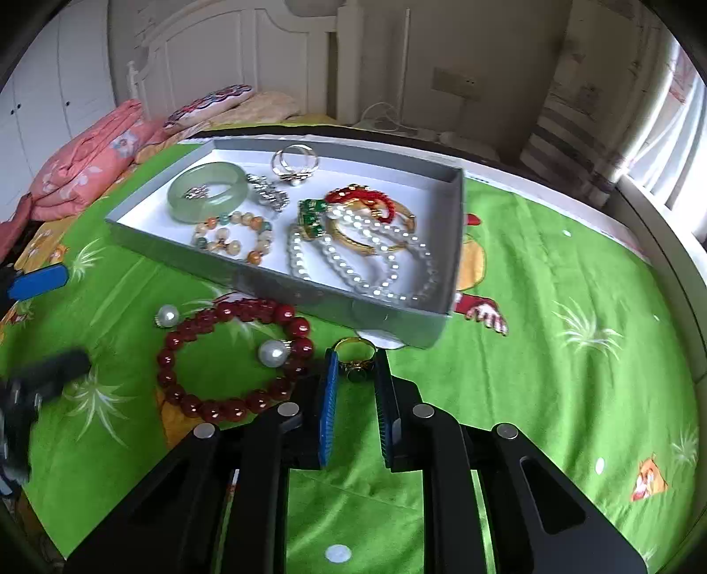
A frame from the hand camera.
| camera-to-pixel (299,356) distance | 13 centimeters. |
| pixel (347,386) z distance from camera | 12 centimeters. |
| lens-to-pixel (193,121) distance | 67 centimeters. |
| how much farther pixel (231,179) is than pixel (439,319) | 11 centimeters. |
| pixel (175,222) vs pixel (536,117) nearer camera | Pixel (175,222). |
